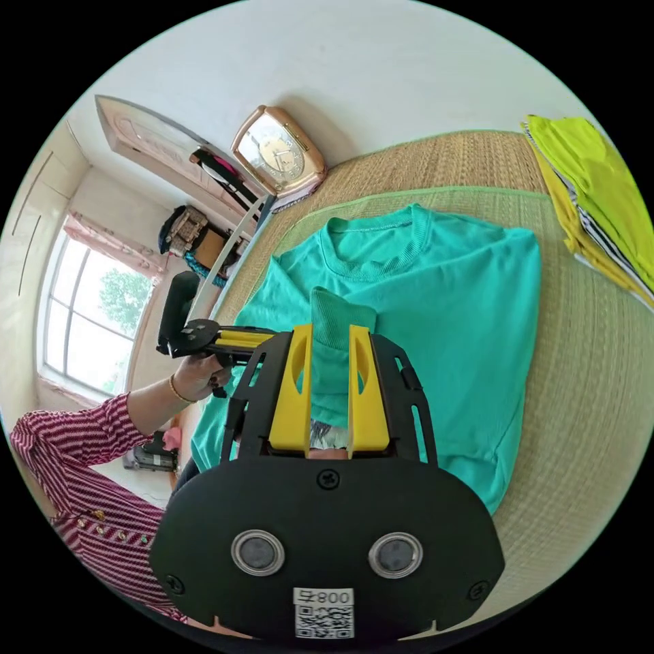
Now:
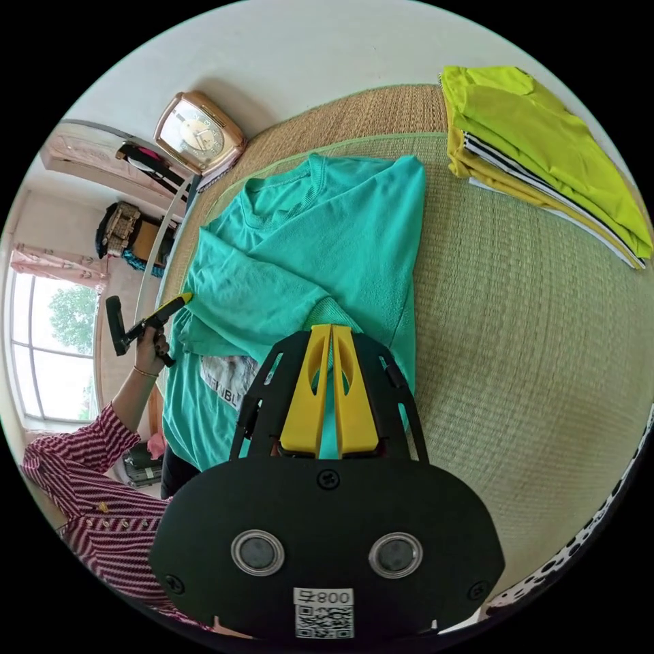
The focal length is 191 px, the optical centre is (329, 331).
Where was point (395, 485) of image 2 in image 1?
on the gripper
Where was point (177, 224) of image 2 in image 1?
[245, 241]
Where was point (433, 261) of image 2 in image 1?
[547, 342]
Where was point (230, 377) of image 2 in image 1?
hidden
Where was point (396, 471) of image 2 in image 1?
on the gripper
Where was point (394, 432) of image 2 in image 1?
on the gripper
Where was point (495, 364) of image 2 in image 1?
[577, 453]
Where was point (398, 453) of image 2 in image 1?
on the gripper
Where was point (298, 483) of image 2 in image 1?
on the gripper
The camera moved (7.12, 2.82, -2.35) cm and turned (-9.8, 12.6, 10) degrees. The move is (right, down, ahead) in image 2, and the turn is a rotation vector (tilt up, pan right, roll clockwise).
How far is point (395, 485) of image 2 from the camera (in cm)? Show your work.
Same point in image 1: it moves with the camera, so can't triangulate
Estimated depth ≈ 4.2 cm
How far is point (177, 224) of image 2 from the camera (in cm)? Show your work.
Same point in image 1: (245, 241)
Lens distortion: too large to triangulate
Estimated depth ≈ 135.8 cm
